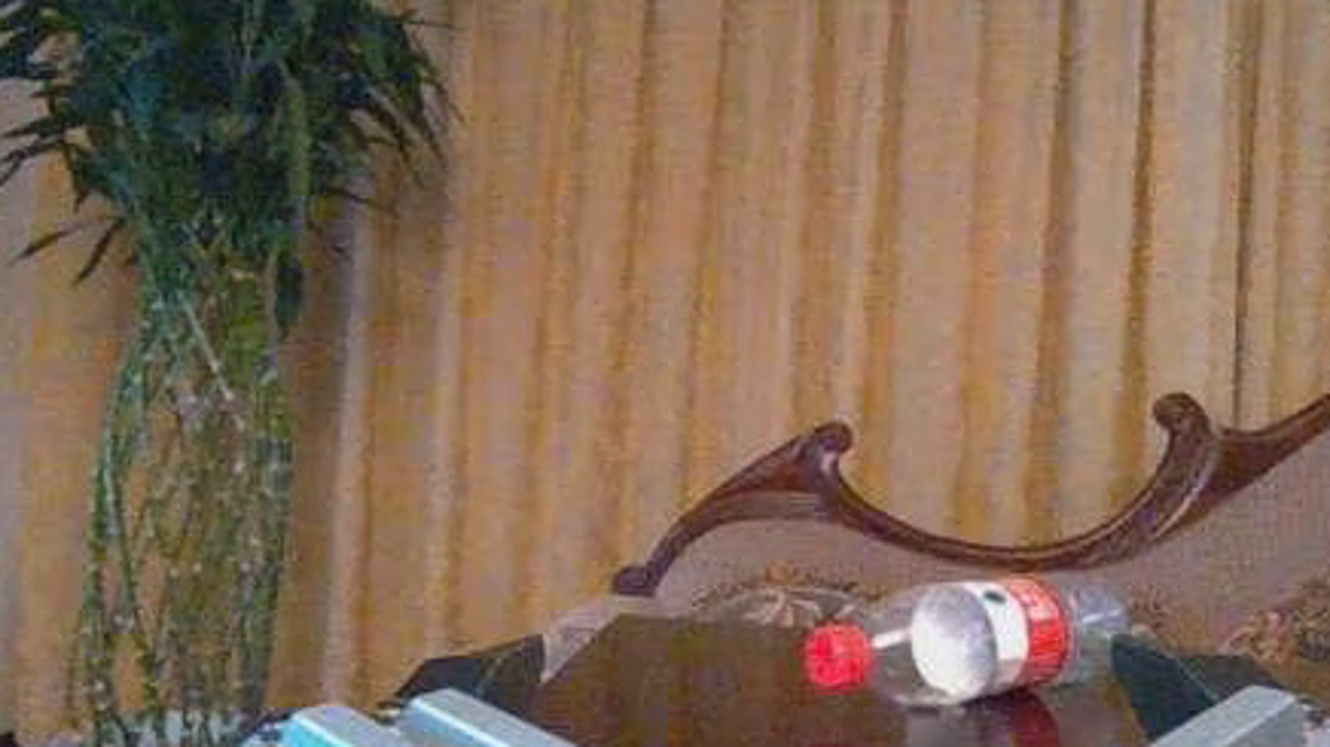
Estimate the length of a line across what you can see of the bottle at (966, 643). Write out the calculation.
Real size ≈ 6.2 cm
Endpoints: (961, 580), (971, 699)
Size in the image = √((971 − 961)² + (699 − 580)²) = 119 px
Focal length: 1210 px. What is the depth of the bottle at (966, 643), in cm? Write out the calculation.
Distance from the camera = focal length × real size / size in the image = 1210 × 6.2 / 119 = 63.0 cm
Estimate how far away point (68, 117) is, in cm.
180.0
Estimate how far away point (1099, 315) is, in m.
2.421
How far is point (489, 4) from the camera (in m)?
2.557
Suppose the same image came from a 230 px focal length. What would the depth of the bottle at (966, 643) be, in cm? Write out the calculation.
Distance from the camera = focal length × real size / size in the image = 230 × 6.2 / 119 = 12.0 cm
